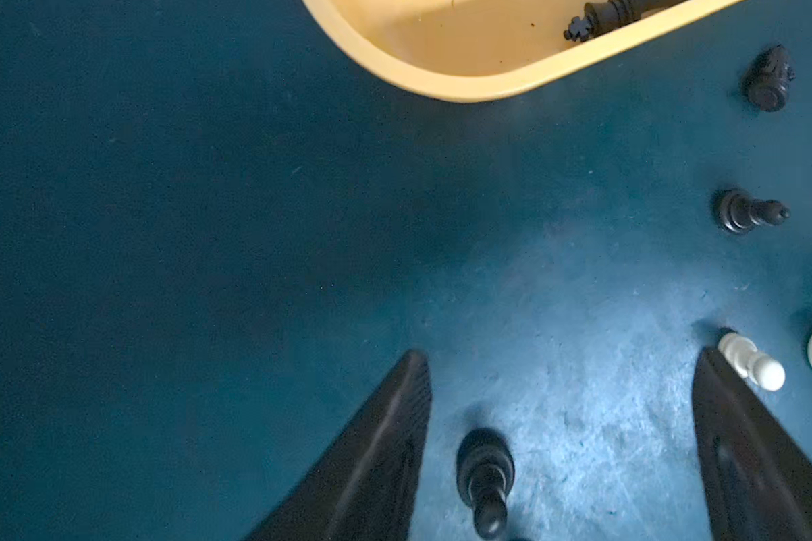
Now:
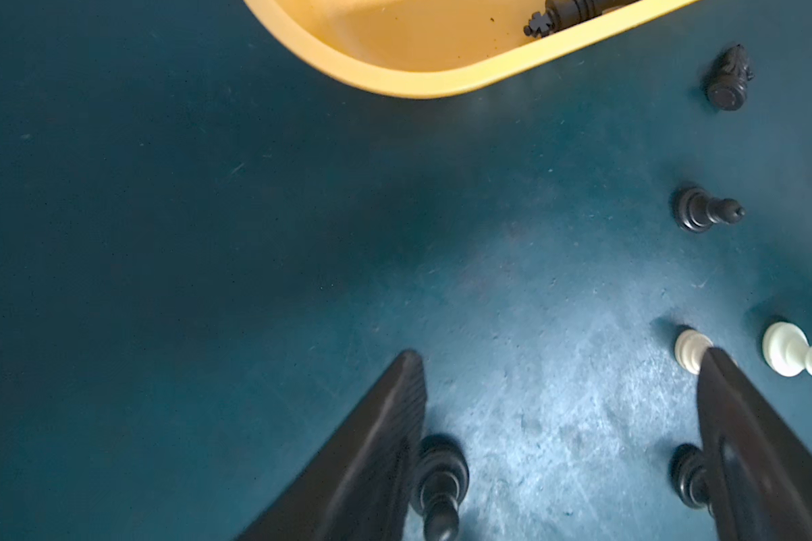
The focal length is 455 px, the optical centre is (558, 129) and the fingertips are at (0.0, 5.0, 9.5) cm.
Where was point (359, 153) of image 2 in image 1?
[407, 155]
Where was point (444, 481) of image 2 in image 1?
[492, 474]
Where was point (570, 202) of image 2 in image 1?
[610, 203]
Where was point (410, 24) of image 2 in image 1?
[453, 31]
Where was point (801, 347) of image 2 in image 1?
out of view
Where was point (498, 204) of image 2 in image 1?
[540, 204]
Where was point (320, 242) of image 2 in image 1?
[372, 240]
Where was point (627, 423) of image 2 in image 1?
[669, 424]
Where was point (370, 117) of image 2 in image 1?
[417, 121]
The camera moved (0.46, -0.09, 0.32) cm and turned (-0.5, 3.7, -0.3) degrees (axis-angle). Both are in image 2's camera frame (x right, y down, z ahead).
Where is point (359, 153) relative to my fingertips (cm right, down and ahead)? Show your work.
In image 1: (407, 155)
Lens distortion: small
Without the rotation = (407, 155) rotated by (0.5, -3.7, 0.3) degrees = (374, 151)
Disparity in x = 374 - 359 = 15 px
Pixels from centre = 374 - 558 = -184 px
Depth = (focal length · move right - pixels from centre · move ahead) / disparity = (455 · 0.46 - (-184) · 0.32) / 15 = (209.3 - (-58.88)) / 15 = 268.18 / 15 = 17.9 cm
Right of the camera = (x - centre x) · depth / focal length = (359 - 558) · 17.9 / 455 = -7.8 cm
Down from the camera = (y - centre y) · depth / focal length = (153 - 129) · 17.9 / 455 = 0.9 cm
Offset = (right, down, depth) - fingertips = (-7.8, 0.9, 17.9) - (0.0, 5.0, 9.5) = (-7.8, -4.1, 8.4) cm
Between the fingers? no
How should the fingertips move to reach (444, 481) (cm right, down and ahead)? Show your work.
In image 1: (492, 474)
Lens distortion: small
Without the rotation = (492, 474) rotated by (0.5, -3.7, 0.3) degrees = (460, 471)
Disparity in x = 460 - 444 = 16 px
Pixels from centre = 460 - 558 = -98 px
Depth = (focal length · move right - pixels from centre · move ahead) / disparity = (455 · 0.46 - (-98) · 0.32) / 16 = (209.3 - (-31.36)) / 16 = 240.66 / 16 = 15.0 cm
Right of the camera ≈ -3.8 cm
Down from the camera ≈ 10.9 cm
Offset = (right, down, depth) - fingertips = (-3.8, 10.9, 15.0) - (0.0, 5.0, 9.5) = (-3.8, 5.9, 5.5) cm
Between the fingers? no
